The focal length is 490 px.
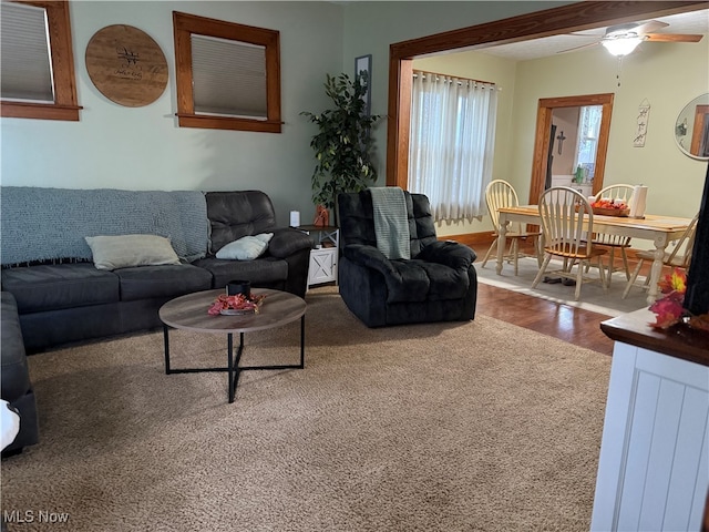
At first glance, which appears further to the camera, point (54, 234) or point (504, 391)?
point (54, 234)

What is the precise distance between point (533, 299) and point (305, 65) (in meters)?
3.08

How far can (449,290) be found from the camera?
3473 millimetres

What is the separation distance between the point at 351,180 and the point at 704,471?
13.0 feet

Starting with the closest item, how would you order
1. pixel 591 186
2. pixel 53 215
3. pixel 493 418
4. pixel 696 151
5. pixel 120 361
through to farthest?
pixel 493 418
pixel 120 361
pixel 53 215
pixel 696 151
pixel 591 186

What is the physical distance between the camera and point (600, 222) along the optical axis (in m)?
4.28

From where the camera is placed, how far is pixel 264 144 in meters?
4.67

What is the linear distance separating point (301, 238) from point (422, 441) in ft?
7.11

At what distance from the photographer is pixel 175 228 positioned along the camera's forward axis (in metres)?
3.76

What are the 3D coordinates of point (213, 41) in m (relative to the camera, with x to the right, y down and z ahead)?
(-1.21, -1.92, 4.21)

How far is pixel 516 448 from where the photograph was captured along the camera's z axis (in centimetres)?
208

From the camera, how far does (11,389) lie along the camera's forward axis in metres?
1.83

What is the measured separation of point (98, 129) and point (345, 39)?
2.57 meters

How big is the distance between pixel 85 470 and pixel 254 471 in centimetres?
63

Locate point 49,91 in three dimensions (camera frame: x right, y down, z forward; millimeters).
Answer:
(-2199, -1257, 3553)

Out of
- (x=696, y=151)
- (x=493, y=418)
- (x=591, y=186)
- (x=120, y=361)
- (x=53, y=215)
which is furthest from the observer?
(x=591, y=186)

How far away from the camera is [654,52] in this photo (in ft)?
18.4

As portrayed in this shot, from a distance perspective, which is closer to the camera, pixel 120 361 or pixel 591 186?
pixel 120 361

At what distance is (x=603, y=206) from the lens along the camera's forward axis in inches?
182

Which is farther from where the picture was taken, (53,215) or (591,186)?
(591,186)

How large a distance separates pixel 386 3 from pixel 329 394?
12.1 feet

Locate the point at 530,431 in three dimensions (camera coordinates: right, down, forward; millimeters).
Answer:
(786, 741, 2207)

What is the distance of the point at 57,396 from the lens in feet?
7.93
